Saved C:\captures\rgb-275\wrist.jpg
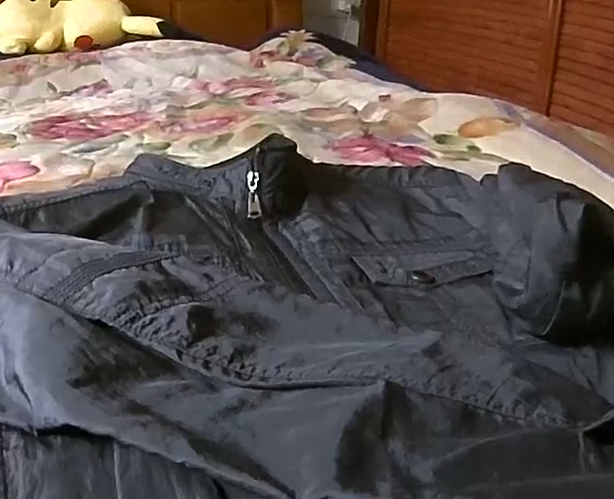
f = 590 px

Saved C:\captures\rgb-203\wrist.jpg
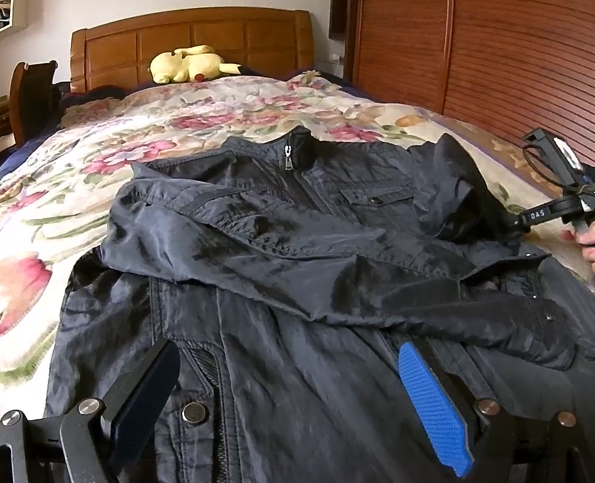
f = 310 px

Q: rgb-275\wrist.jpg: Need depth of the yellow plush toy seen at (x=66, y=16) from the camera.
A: 133.9 cm
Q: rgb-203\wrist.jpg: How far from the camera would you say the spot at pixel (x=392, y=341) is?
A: 19.0 cm
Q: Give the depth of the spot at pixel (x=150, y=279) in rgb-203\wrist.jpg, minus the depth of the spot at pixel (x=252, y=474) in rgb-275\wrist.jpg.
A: 3.8 cm
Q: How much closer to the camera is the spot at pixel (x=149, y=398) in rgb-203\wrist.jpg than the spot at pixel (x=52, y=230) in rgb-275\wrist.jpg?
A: 31.3 cm
